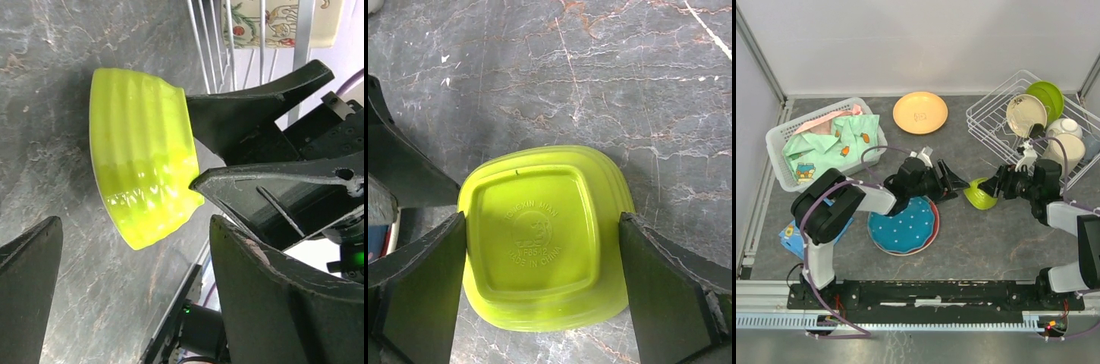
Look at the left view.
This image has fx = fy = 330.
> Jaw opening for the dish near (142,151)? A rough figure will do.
5 cm
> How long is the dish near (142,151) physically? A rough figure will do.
10 cm
